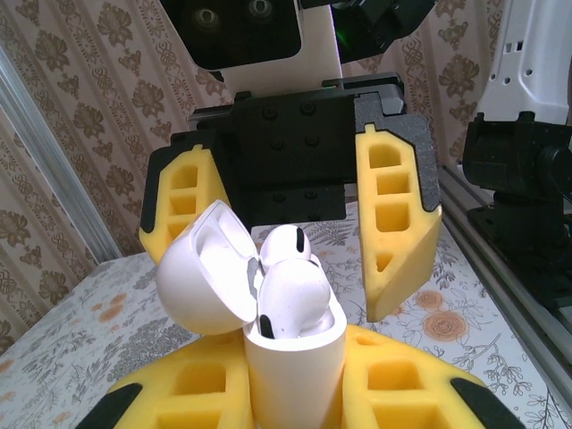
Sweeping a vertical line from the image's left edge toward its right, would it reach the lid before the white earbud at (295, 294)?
yes
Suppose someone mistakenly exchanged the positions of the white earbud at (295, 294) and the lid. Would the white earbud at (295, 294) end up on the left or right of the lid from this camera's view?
left
